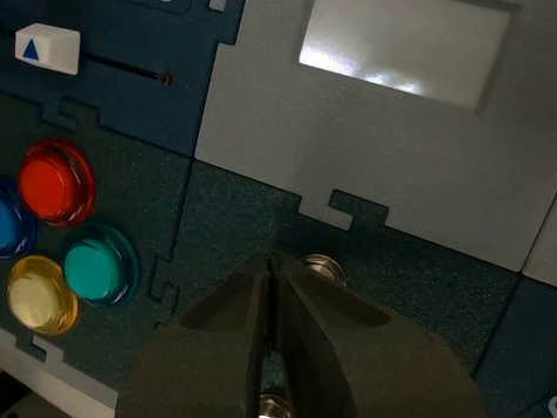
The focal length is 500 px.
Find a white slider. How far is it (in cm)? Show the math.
Position in the image: (47, 48)
Edge pixels: (15, 41), (80, 54)
Size in the image = sqrt((80 - 15)**2 + (54 - 41)**2) = 66 px
Real size ~ 2.0 cm
Distance = focal length * real size / size in the image = 500 * 2.0 / 66 = 15.2 cm
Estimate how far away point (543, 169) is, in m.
0.125
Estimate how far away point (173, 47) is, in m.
0.156
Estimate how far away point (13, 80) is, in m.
0.181
